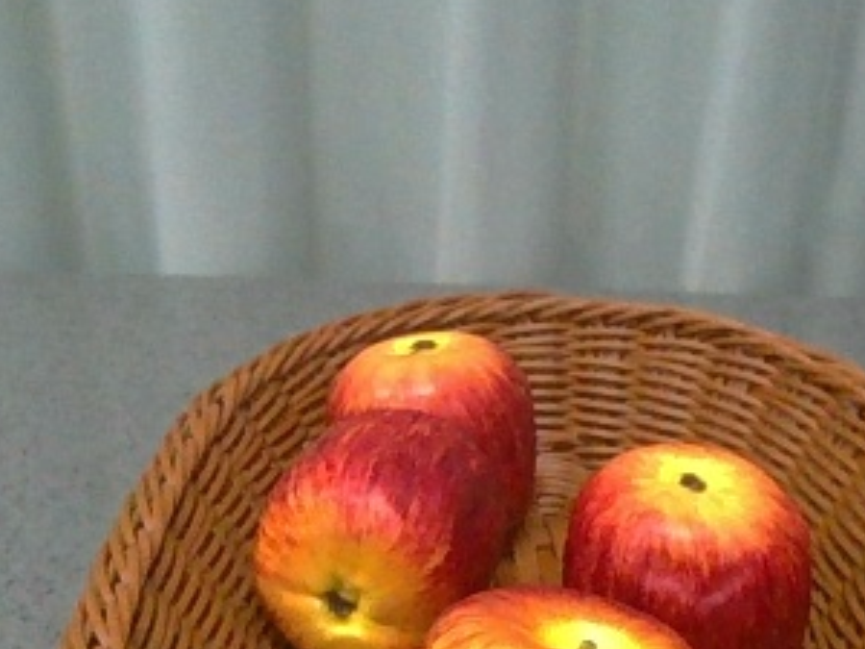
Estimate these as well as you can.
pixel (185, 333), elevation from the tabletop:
0.0cm.
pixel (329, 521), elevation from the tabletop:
6.9cm.
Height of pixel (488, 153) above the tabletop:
7.2cm.
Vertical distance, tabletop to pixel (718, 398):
4.6cm.
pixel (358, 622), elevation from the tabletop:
4.1cm.
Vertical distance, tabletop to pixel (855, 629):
2.2cm.
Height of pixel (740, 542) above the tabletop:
6.7cm.
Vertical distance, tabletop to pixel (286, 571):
5.2cm.
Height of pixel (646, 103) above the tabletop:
9.7cm.
